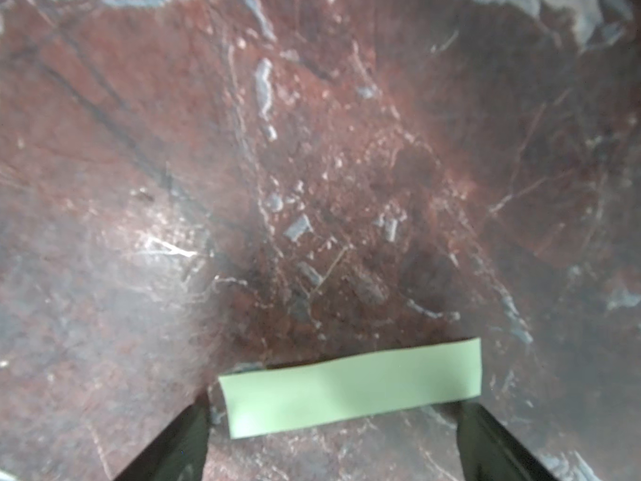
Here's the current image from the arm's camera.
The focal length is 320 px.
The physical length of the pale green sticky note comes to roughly 7.7 centimetres.
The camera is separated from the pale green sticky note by 9.4 centimetres.
